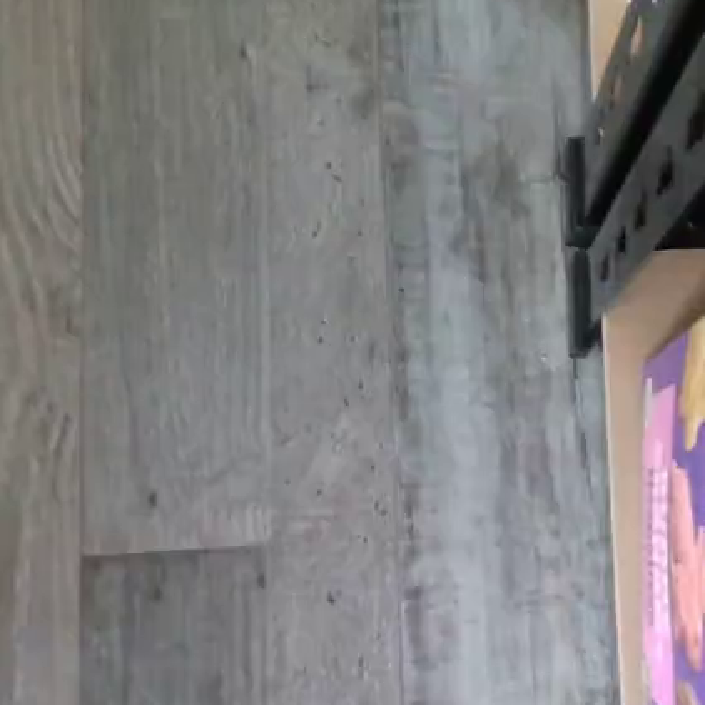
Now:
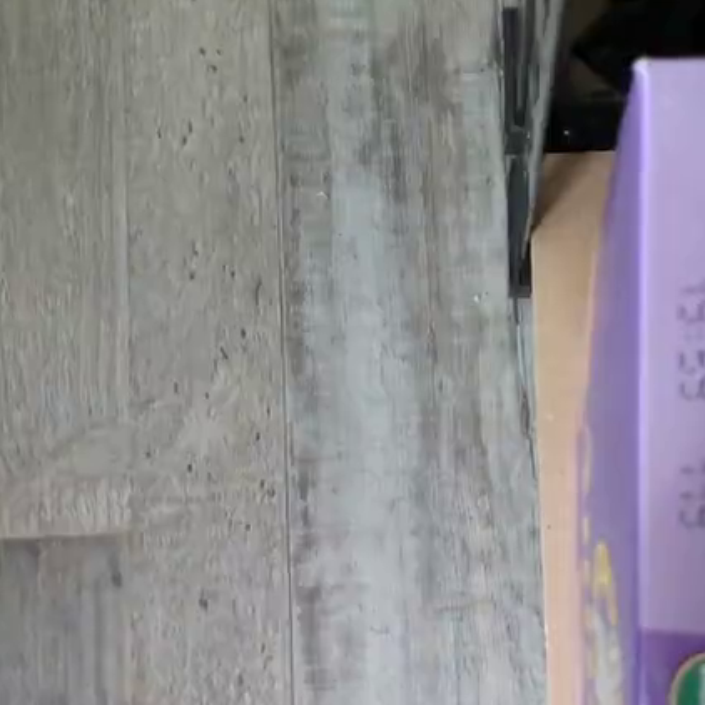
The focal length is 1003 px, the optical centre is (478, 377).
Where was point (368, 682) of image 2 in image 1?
[462, 663]
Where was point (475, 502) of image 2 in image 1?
[545, 519]
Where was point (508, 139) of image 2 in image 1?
[572, 235]
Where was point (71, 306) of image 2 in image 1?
[224, 364]
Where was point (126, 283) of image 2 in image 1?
[268, 346]
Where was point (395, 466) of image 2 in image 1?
[481, 491]
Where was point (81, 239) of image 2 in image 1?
[232, 311]
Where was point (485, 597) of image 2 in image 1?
[554, 594]
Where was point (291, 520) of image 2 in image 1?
[399, 533]
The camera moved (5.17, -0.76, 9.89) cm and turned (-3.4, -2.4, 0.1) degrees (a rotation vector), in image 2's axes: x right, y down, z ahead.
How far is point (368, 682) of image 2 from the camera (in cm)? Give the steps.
Same point in image 1: (462, 663)
Lens distortion: small
Corrected for the turn = (462, 663) rotated by (3.4, 2.4, -0.1) degrees = (504, 600)
Shift in x = 504 − 368 = 136 px
Pixels from centre = 504 − 478 = 26 px
Depth = (focal length × move right − pixels from centre × move ahead) / shift = (1003 × 5.17 − 26 × 9.89) / 136 = (5185.51 − 257.14) / 136 = 4928.37 / 136 = 36.2 cm
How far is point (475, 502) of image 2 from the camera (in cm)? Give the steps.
Same point in image 1: (545, 519)
Lens distortion: small
Corrected for the turn = (545, 519) rotated by (3.4, 2.4, -0.1) degrees = (587, 459)
Shift in x = 587 − 475 = 112 px
Pixels from centre = 587 − 478 = 109 px
Depth = (focal length × move right − pixels from centre × move ahead) / shift = (1003 × 5.17 − 109 × 9.89) / 112 = (5185.51 − 1078.01) / 112 = 4107.5 / 112 = 36.7 cm
